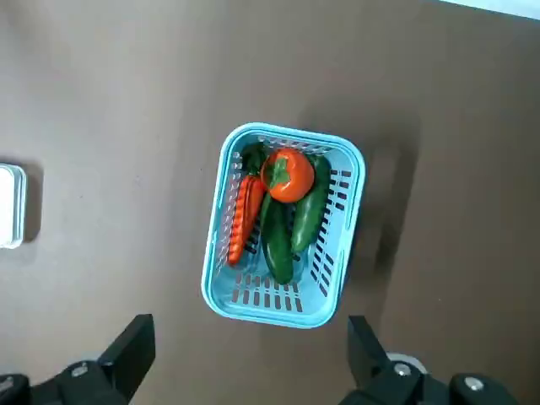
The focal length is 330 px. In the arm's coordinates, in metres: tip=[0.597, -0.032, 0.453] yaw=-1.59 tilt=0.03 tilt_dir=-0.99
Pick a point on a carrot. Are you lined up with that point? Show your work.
Carrot: pixel (251, 187)
Where the gripper would land: (261, 211)
Gap right in the picture ≈ -0.015 m
Gap up in the picture ≈ 0.042 m
Picture right, in the arm's axes = (cos(yaw), sin(yaw)) = (cos(-1.59), sin(-1.59)) = (-0.019, -1.000)
Picture up, in the arm's axes = (-sin(yaw), cos(yaw)) = (1.000, -0.019)
Move = gap right × picture right + gap up × picture up = -0.015 × (-0.019, -1.000) + 0.042 × (1.000, -0.019) = (0.042, 0.014) m
Goal = tip + move = (0.597, -0.032) + (0.042, 0.014) = (0.639, -0.018) m
Length of the move = √(0.042² + 0.014²) = 0.044 m
Lined up (within 0.02 m)? 0.044 ≥ 0.02, so no
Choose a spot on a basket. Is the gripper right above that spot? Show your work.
Basket: pixel (242, 291)
Where the gripper would land: (261, 211)
Gap right in the picture ≈ -0.032 m
Gap up in the picture ≈ -0.124 m
Picture right, in the arm's axes = (cos(yaw), sin(yaw)) = (cos(-1.59), sin(-1.59)) = (-0.019, -1.000)
Picture up, in the arm's axes = (-sin(yaw), cos(yaw)) = (1.000, -0.019)
Move = gap right × picture right + gap up × picture up = -0.032 × (-0.019, -1.000) + (-0.124) × (1.000, -0.019) = (-0.123, 0.034) m
Goal = tip + move = (0.597, -0.032) + (-0.123, 0.034) = (0.474, 0.002) m
Length of the move = √((-0.123)² + 0.034²) = 0.128 m
Lined up (within 0.02 m)? 0.128 ≥ 0.02, so no
